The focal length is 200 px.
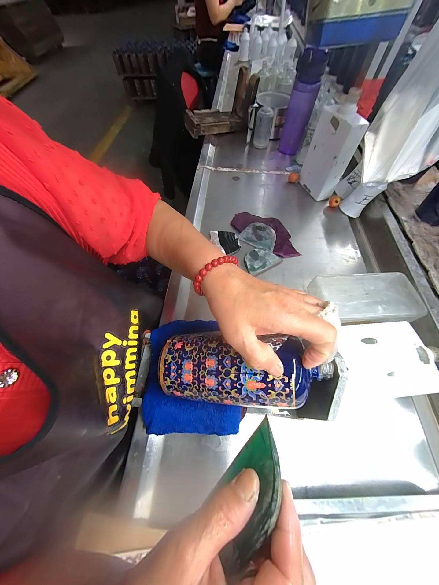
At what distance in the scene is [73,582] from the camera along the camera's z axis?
0.489 feet

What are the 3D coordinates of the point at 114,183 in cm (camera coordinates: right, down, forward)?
(-13.5, -14.0, 25.6)

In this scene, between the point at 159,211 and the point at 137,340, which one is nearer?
the point at 137,340

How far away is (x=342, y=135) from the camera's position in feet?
1.40

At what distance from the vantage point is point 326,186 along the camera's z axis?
51.5 centimetres

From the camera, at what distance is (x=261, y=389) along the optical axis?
196 mm

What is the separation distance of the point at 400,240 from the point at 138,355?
549 millimetres

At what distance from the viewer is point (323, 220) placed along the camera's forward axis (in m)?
0.52

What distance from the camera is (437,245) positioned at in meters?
0.43

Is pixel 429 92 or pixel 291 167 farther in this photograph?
pixel 291 167

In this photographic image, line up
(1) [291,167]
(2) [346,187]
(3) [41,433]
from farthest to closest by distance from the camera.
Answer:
(1) [291,167], (2) [346,187], (3) [41,433]

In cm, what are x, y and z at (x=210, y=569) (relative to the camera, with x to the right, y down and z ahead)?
(-0.5, 16.1, 11.6)

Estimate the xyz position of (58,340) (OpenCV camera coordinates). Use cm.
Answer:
(-14.2, 4.2, 17.6)

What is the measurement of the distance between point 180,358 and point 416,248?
52.5cm

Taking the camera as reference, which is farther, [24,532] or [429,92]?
[429,92]

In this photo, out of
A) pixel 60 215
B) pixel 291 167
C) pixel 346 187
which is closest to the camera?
pixel 60 215

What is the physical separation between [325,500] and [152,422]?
0.22 m

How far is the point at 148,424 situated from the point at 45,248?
9.08 inches

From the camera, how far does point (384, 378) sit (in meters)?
0.28

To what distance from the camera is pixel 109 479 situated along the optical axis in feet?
0.81

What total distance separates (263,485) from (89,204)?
29.8cm

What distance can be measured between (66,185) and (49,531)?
12.28 inches

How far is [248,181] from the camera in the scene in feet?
1.97
